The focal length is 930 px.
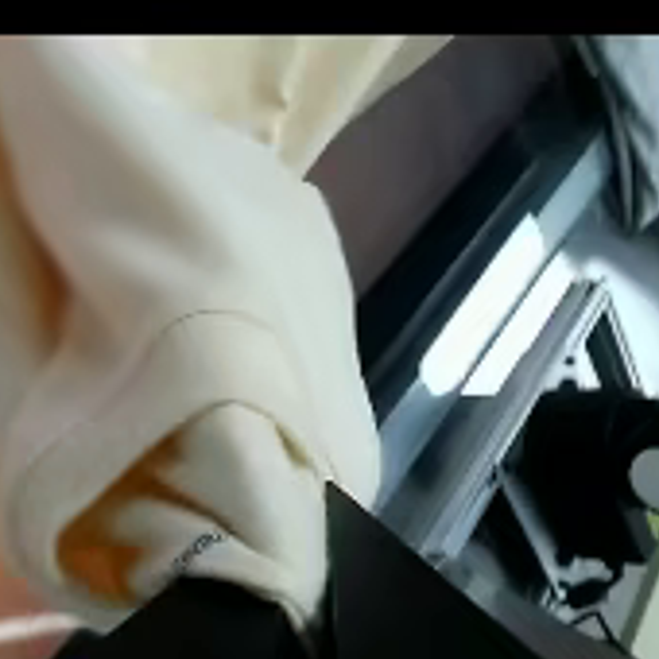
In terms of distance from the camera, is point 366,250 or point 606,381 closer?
point 366,250

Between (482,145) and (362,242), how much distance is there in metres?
0.17

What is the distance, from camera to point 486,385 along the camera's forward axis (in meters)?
0.75

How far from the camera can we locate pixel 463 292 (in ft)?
2.40

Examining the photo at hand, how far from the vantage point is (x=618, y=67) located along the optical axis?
2.808 feet

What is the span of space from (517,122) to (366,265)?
231mm

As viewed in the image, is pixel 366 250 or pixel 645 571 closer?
pixel 366 250

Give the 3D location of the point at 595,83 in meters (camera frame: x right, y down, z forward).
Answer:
(0.244, -0.226, 0.873)

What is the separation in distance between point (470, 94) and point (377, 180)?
136 mm

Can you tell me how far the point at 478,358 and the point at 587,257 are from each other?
200 millimetres

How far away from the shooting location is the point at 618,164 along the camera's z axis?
91.2 cm

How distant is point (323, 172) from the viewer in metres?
0.61

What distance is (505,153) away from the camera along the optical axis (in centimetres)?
77.4

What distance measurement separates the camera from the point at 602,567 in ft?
2.69

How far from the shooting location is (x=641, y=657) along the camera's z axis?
0.84m

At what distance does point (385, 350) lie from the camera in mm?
659

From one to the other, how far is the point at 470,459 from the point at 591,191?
1.007ft

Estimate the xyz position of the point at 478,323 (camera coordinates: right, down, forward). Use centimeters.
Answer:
(11.8, -0.4, 74.2)

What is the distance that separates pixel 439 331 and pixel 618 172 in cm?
32.6

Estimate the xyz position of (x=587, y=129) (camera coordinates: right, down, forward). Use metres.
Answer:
(0.237, -0.184, 0.874)
